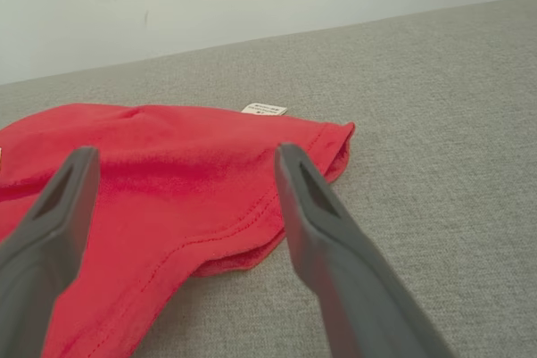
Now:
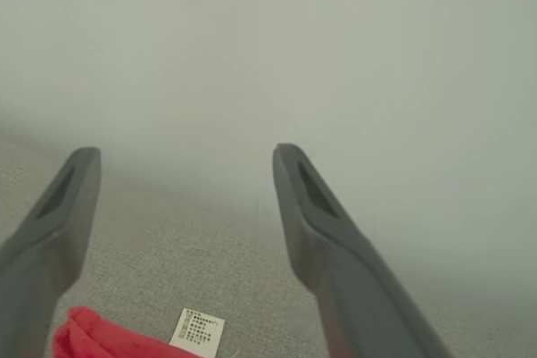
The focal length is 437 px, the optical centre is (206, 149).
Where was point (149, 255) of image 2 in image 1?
[27, 90]
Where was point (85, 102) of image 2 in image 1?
out of view
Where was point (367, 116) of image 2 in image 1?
out of view
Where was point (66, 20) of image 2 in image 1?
out of view
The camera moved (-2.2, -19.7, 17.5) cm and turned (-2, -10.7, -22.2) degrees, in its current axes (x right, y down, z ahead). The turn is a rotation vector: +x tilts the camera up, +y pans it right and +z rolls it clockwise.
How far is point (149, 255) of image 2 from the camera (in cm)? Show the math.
In image 1: (27, 90)
Lens distortion: small
With the camera's turn undone = (27, 90) rotated by (2, 10.7, 22.2) degrees = (150, 33)
Shift in y = 33 - 255 = -222 px
Pixels from centre = 33 - 149 = -116 px
Depth = (focal length * move down - pixels from centre * move ahead) / shift = (437 * (-19.7) - (-116) * 17.5) / (-222) = (-8608.9 - (-2030)) / (-222) = -6578.9 / (-222) = 29.6 cm
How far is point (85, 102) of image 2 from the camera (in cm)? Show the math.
In image 1: out of view, so can't triangulate
Estimated depth ≈ 52.7 cm
